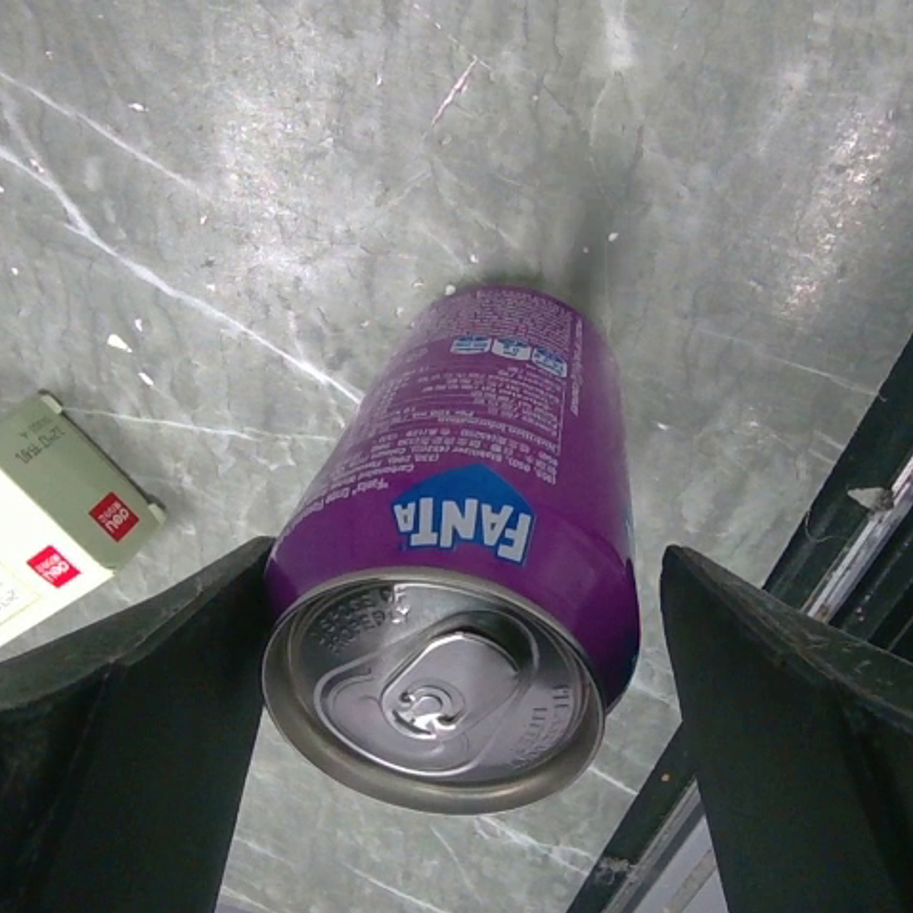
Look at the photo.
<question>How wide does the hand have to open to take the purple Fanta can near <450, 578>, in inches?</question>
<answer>2.3</answer>
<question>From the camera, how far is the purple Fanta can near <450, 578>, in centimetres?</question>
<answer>10.4</answer>
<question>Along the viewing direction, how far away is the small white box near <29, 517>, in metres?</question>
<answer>0.217</answer>
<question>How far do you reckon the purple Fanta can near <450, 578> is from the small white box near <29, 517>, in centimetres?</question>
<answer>17.0</answer>
